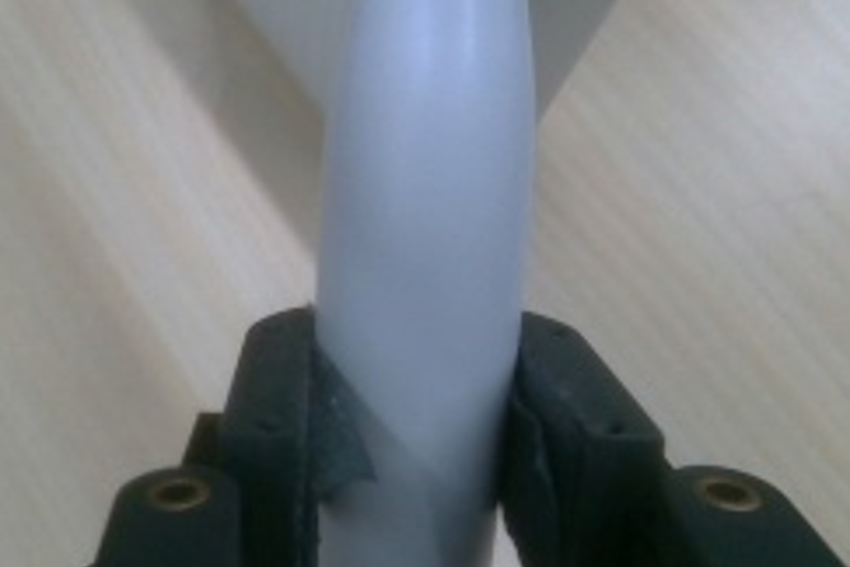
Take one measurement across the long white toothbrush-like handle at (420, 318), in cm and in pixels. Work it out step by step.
Physical size ≈ 2.4 cm
Endpoints: (316, 312), (518, 324)
Apparent size = sqrt((518 - 316)^2 + (324 - 312)^2) = 202 px
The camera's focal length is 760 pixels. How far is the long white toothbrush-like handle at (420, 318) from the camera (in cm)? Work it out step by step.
Distance = focal length * physical size / apparent size = 760 * 2.4 / 202 = 9.0 cm
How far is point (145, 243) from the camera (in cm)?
25.0
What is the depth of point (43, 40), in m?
0.269
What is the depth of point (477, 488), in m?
0.092
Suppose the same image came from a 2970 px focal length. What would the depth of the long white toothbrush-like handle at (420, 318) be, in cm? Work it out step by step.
Distance = focal length * physical size / apparent size = 2970 * 2.4 / 202 = 35.3 cm
